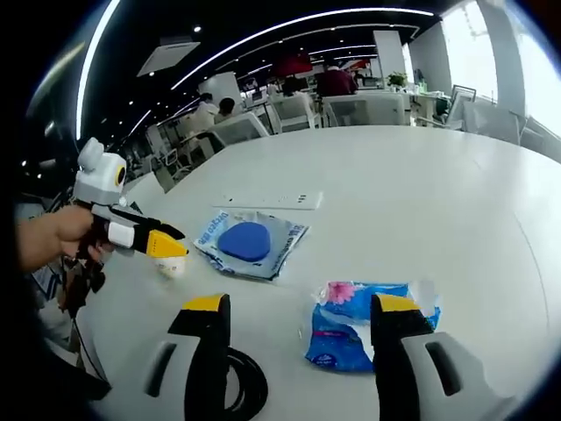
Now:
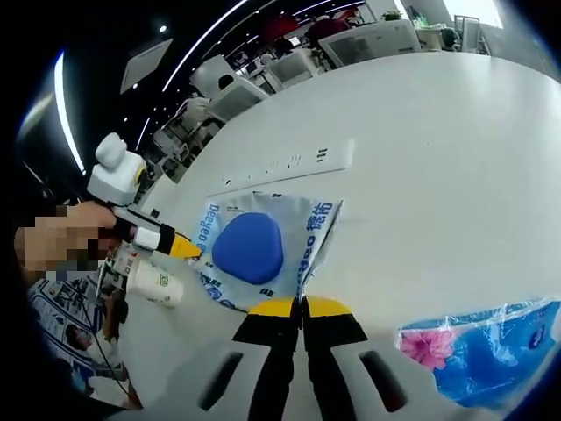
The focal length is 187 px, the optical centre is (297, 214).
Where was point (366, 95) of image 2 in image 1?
[343, 160]
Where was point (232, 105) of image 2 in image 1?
[234, 132]
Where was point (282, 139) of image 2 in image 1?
[276, 180]
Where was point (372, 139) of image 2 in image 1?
[335, 195]
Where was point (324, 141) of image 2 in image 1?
[304, 188]
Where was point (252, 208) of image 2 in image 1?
[252, 220]
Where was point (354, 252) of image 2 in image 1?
[311, 251]
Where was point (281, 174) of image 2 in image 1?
[274, 205]
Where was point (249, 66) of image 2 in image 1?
[255, 93]
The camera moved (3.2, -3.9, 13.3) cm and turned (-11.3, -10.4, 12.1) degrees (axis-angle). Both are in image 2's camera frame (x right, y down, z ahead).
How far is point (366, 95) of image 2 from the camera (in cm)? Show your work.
In image 1: (343, 160)
Lens distortion: too large to triangulate
Depth by eye ≈ 28.8 cm
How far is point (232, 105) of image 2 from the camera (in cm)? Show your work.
In image 1: (234, 132)
Lens distortion: too large to triangulate
Depth by eye ≈ 83.4 cm
